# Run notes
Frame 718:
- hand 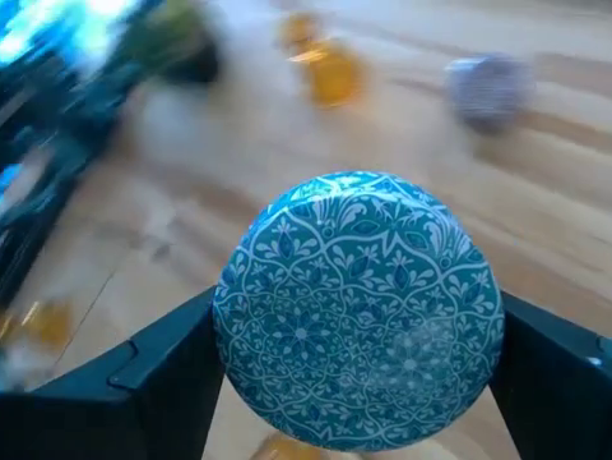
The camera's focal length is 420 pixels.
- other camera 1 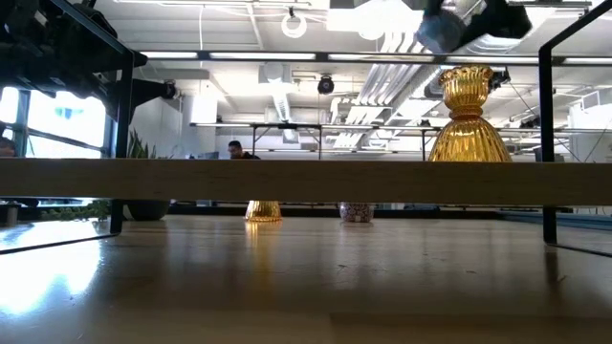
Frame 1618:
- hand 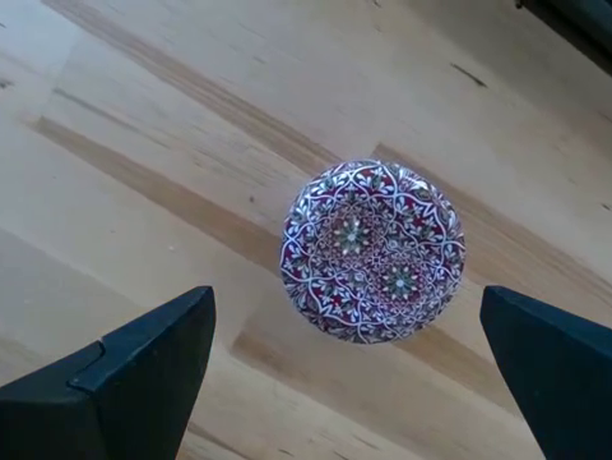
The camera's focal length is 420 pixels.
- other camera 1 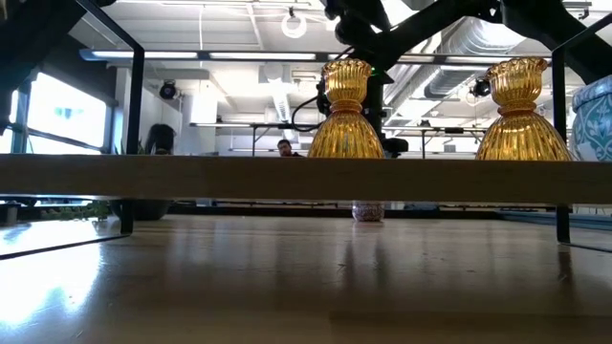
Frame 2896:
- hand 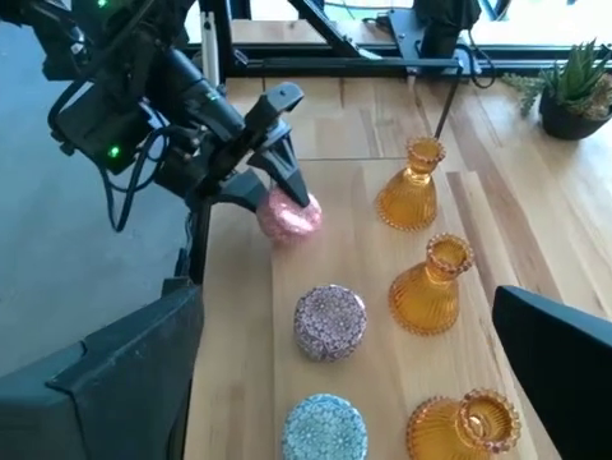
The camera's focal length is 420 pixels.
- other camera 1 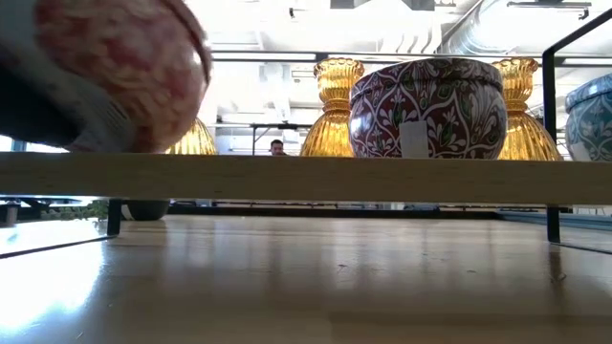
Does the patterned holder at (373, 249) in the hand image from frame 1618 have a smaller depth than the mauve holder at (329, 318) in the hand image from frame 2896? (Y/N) Y.
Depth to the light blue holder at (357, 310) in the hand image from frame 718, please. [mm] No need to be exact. 82
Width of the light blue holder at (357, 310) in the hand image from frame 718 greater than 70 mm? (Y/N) N.
